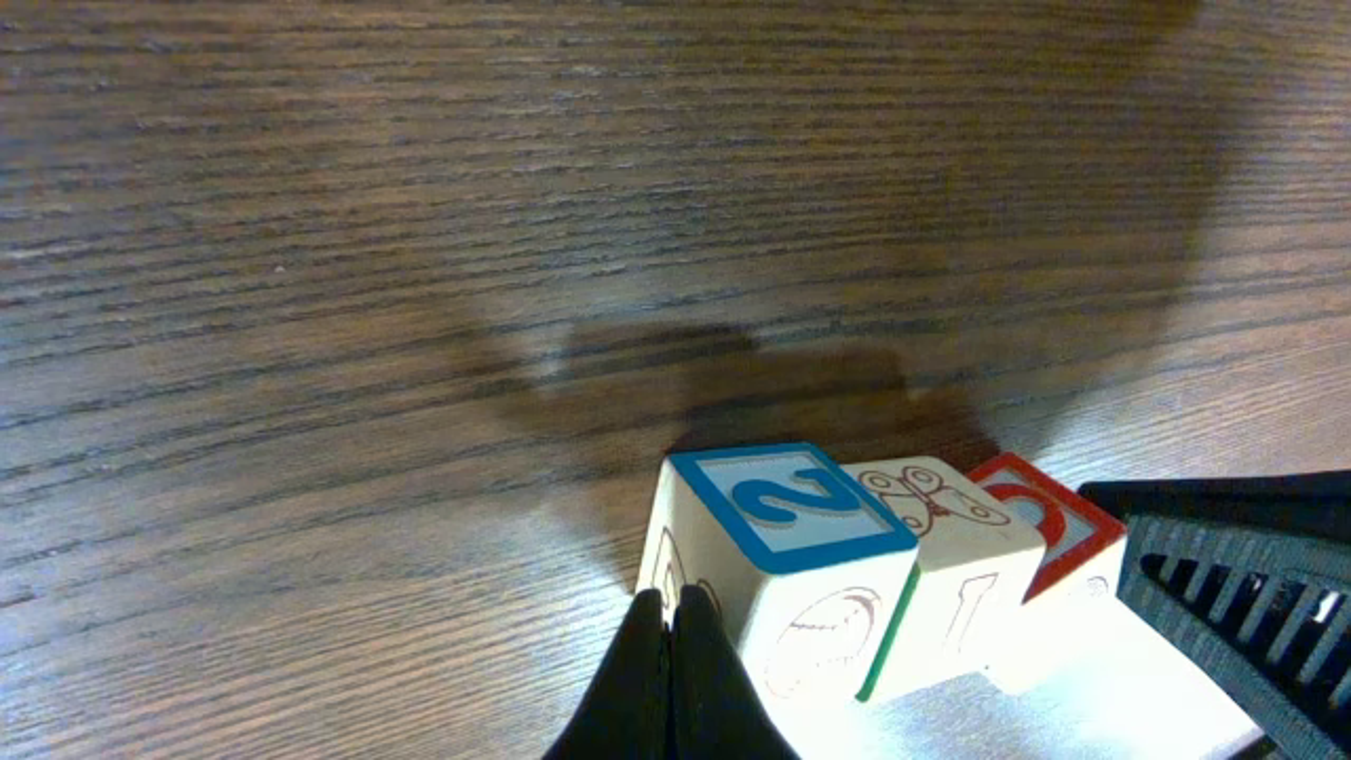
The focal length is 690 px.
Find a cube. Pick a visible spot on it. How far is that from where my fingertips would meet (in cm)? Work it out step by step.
Where the fingertips would meet: at (670, 624), depth ~ 9.5 cm
Cube: at (771, 530), depth ~ 9.5 cm
Forward = object depth - fingertip depth = 9.5 - 9.5 = 0.0 cm
Right of the fingertips ~ 1.4 cm
Down from the fingertips ~ -1.3 cm
Total distance = sqrt(forward**2 + right**2 + down**2) = sqrt(0.0**2 + 1.4**2 + (-1.3)**2) = 1.9 cm
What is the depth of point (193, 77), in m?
0.065
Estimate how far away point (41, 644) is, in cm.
8.1
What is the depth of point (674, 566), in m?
0.108
